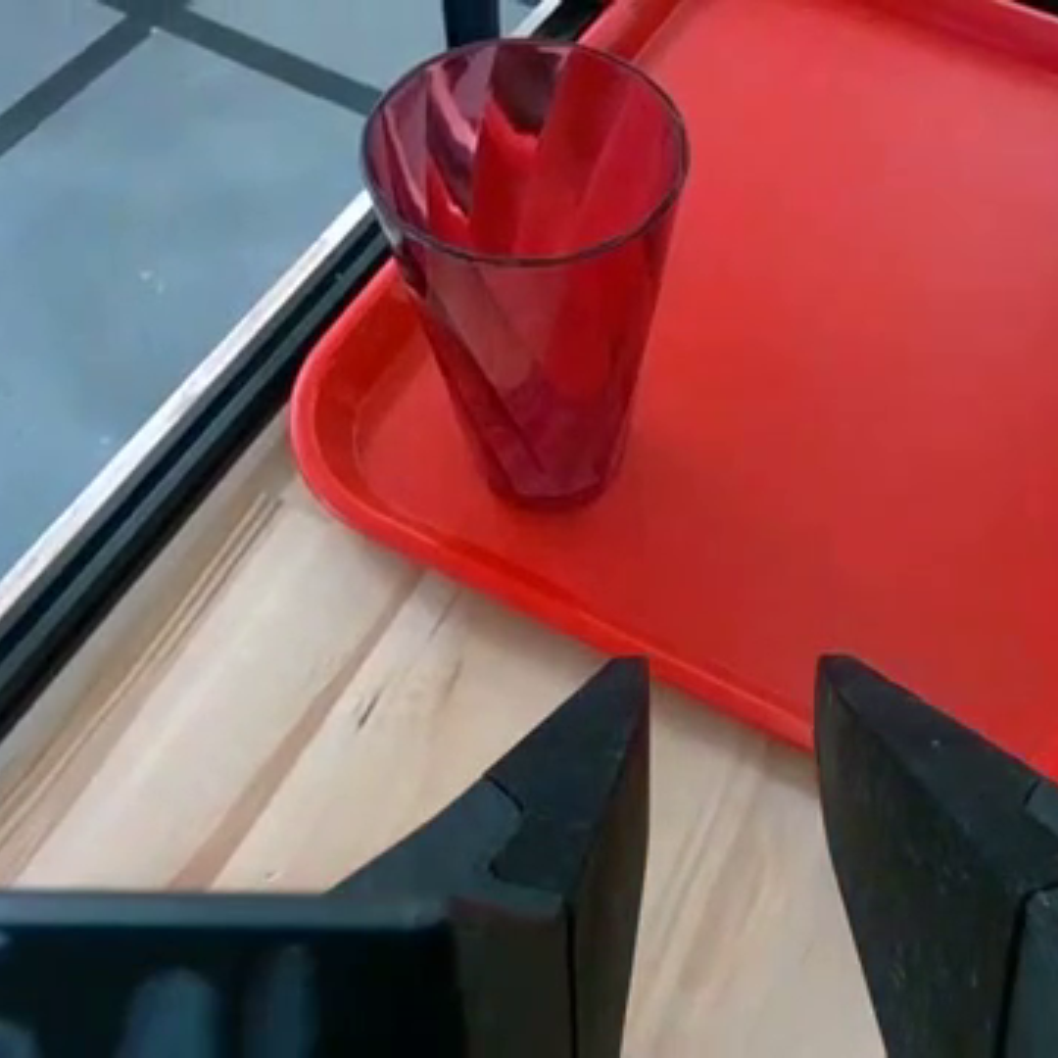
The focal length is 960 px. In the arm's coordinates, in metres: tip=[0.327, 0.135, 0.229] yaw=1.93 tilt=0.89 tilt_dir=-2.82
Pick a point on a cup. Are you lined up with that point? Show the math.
Cup: at (521, 136)
Spot straight below the gripper: (661, 962)
Error right in the picture: about -0.050 m
Error up in the picture: about 0.224 m
Picture right, in the arm's axes = (cos(yaw), sin(yaw)) = (cos(1.93), sin(1.93)) = (-0.352, 0.936)
Picture up, in the arm's axes = (-sin(yaw), cos(yaw)) = (-0.936, -0.352)
Move = error right * picture right + error up * picture up = -0.050 * (-0.352, 0.936) + 0.224 * (-0.936, -0.352) = (-0.192, -0.126) m
Target = tip + move = (0.327, 0.135) + (-0.192, -0.126) = (0.135, 0.009) m
Length of the move = sqrt((-0.192)^2 + (-0.126)^2) = 0.230 m
Lined up (within 0.02 m)? 0.230 >= 0.02, so no
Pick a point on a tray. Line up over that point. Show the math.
Tray: at (900, 498)
Spot straight below the gripper: (661, 962)
Error right in the picture: about 0.102 m
Error up in the picture: about 0.182 m
Picture right, in the arm's axes = (cos(yaw), sin(yaw)) = (cos(1.93), sin(1.93)) = (-0.352, 0.936)
Picture up, in the arm's axes = (-sin(yaw), cos(yaw)) = (-0.936, -0.352)
Move = error right * picture right + error up * picture up = 0.102 * (-0.352, 0.936) + 0.182 * (-0.936, -0.352) = (-0.206, 0.031) m
Target = tip + move = (0.327, 0.135) + (-0.206, 0.031) = (0.121, 0.166) m
Length of the move = sqrt((-0.206)^2 + 0.031^2) = 0.208 m
Lined up already (within 0.02 m)? 0.208 >= 0.02, so no
